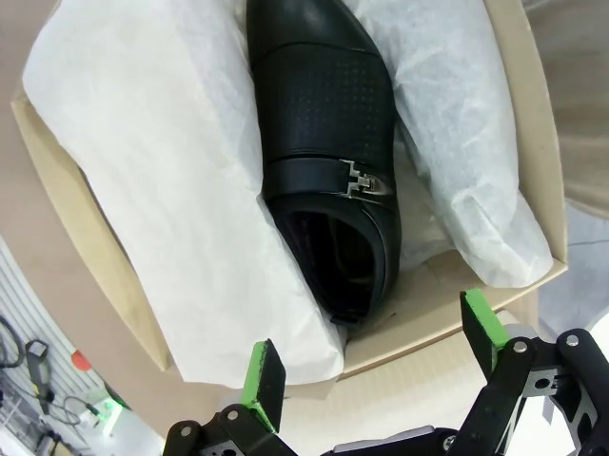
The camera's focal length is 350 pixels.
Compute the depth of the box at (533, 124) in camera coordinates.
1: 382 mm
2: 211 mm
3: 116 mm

2

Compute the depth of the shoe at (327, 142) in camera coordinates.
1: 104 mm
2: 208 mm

2

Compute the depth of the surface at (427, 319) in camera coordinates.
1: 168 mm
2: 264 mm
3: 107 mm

2

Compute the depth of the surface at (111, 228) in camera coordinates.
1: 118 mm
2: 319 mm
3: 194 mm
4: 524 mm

2

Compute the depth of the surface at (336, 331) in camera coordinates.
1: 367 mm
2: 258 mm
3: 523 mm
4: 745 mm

2

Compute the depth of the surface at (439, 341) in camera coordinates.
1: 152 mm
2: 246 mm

2

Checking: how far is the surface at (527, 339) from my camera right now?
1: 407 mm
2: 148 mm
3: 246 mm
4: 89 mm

4

